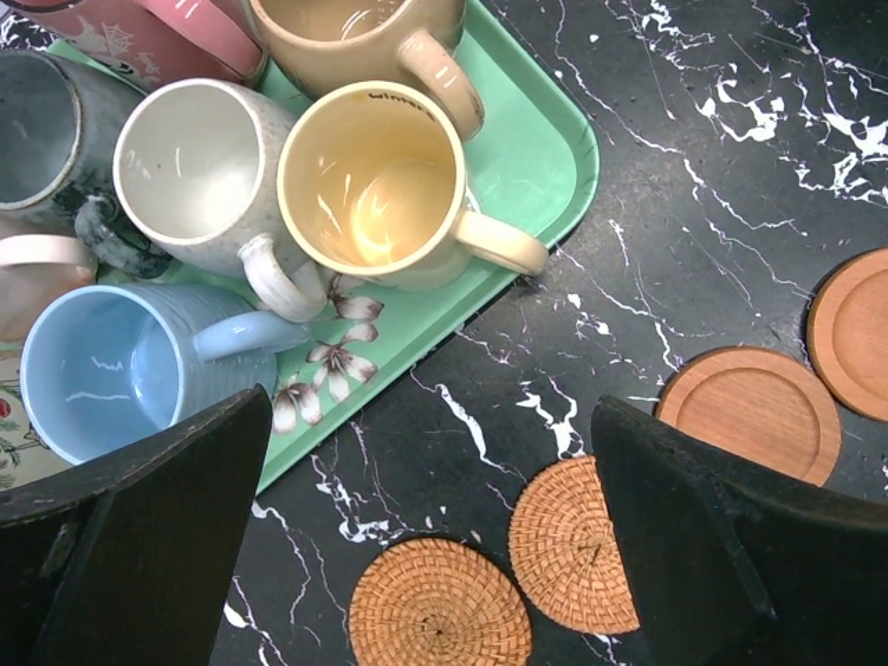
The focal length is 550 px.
Which is safer from a crop that removes the top part of the photo, the light blue mug near (x=97, y=375) or the white mug near (x=194, y=167)? Format: JSON Answer: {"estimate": "the light blue mug"}
From the camera's spot, on which side of the yellow-cream mug near (x=368, y=188) should I tell someone to look for the grey mug near (x=35, y=132), right or left? Format: JSON Answer: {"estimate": "left"}
From the camera's view, does putting your hand on the right side of the white mug near (x=194, y=167) and pushing move the white mug near (x=194, y=167) toward the yellow-cream mug near (x=368, y=188)? Format: JSON Answer: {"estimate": "no"}
Trimming the image from the bottom edge upward, which of the yellow-cream mug near (x=368, y=188) or the light blue mug near (x=97, y=375) stays visible longer? Format: JSON Answer: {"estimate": "the yellow-cream mug"}
Seen from in front of a backlit sign showing this photo, does the grey mug near (x=35, y=132) appear to the right or left of the white mug near (x=194, y=167)? Format: JSON Answer: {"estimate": "left"}
